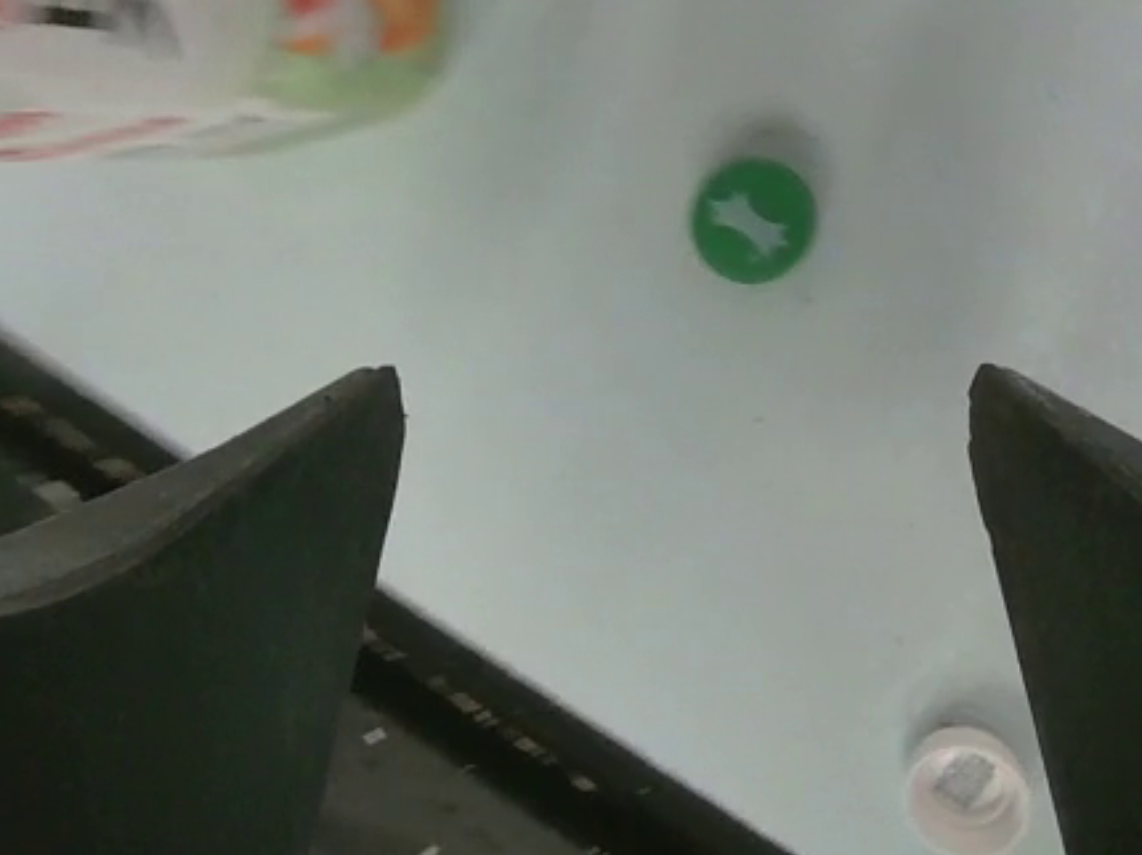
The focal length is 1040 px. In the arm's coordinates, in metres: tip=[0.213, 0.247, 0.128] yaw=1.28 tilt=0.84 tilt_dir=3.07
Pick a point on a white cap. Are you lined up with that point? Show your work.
White cap: at (970, 792)
Going straight down, the gripper lands at: (795, 310)
Gap right in the image ≈ 0.044 m
Gap up in the image ≈ -0.123 m
Image right, in the arm's axes = (cos(yaw), sin(yaw)) = (cos(1.28), sin(1.28)) = (0.287, 0.958)
Image up, in the arm's axes = (-sin(yaw), cos(yaw)) = (-0.958, 0.287)
Move = gap right · image right + gap up · image up = 0.044 · (0.287, 0.958) + (-0.123) · (-0.958, 0.287) = (0.130, 0.007) m
Target = tip + move = (0.213, 0.247) + (0.130, 0.007) = (0.343, 0.254) m
Distance to move = √(0.130² + 0.007²) = 0.130 m
Lined up (within 0.02 m)? 0.130 ≥ 0.02, so no
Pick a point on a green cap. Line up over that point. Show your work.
Green cap: at (758, 213)
Going straight down, the gripper lands at: (795, 310)
Gap right in the image ≈ -0.006 m
Gap up in the image ≈ 0.024 m
Image right, in the arm's axes = (cos(yaw), sin(yaw)) = (cos(1.28), sin(1.28)) = (0.287, 0.958)
Image up, in the arm's axes = (-sin(yaw), cos(yaw)) = (-0.958, 0.287)
Move = gap right · image right + gap up · image up = -0.006 · (0.287, 0.958) + 0.024 · (-0.958, 0.287) = (-0.025, 0.001) m
Target = tip + move = (0.213, 0.247) + (-0.025, 0.001) = (0.188, 0.248) m
Distance to move = √((-0.025)² + 0.001²) = 0.025 m
Lined up before the move (within 0.02 m)? 0.025 ≥ 0.02, so no
